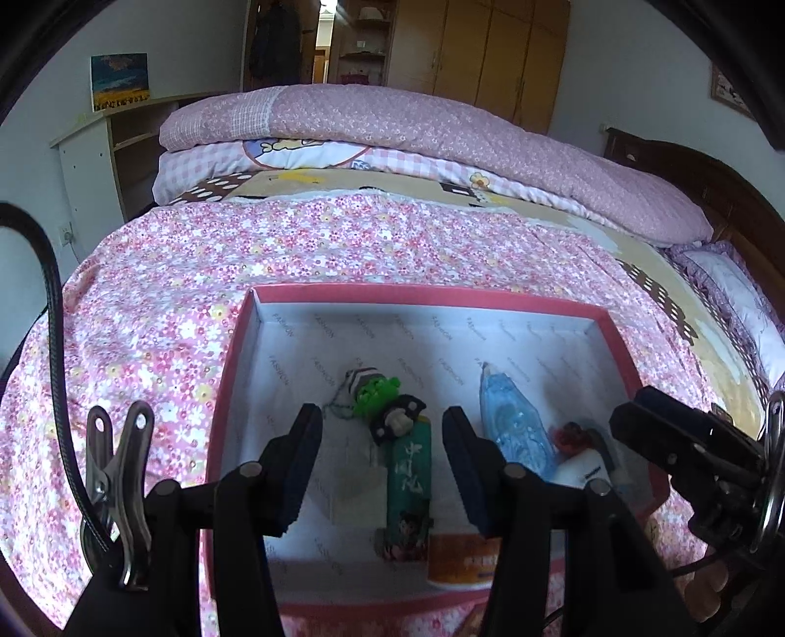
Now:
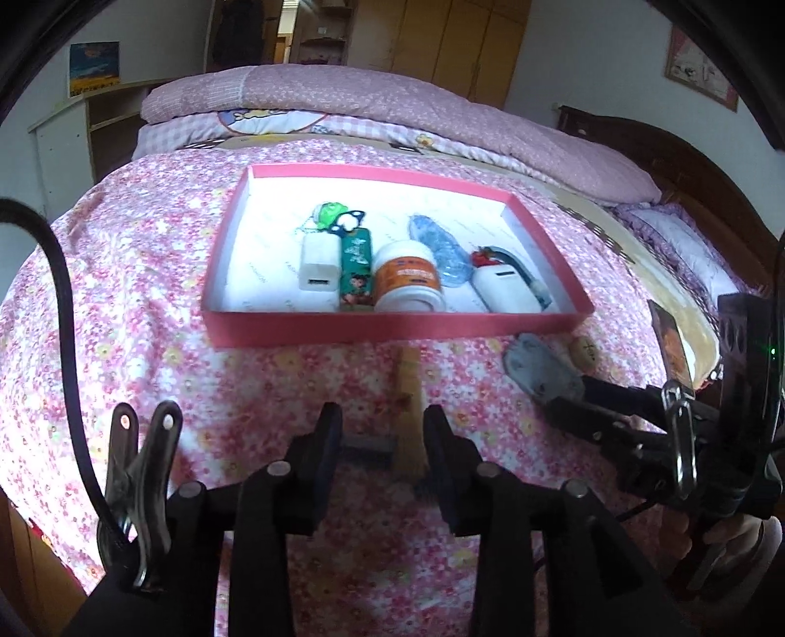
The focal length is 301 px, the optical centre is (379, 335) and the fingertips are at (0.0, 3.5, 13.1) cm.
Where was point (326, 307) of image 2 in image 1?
[366, 552]
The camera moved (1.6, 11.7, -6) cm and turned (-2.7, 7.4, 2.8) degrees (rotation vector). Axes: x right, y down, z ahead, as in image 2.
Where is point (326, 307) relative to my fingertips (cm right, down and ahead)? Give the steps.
Same point in image 1: (366, 552)
Lens distortion: too large to triangulate
Depth by eye: about 18.3 cm
Right of the camera = (x - centre x) * depth / focal length = (326 - 379) * 18.3 / 301 = -3.2 cm
Down from the camera = (y - centre y) * depth / focal length = (307 - 335) * 18.3 / 301 = -1.7 cm
Offset = (right, down, depth) - fingertips = (-3.2, -1.7, 18.3) - (0.0, 3.5, 13.1) = (-3.2, -5.2, 5.2) cm
Between the fingers? no
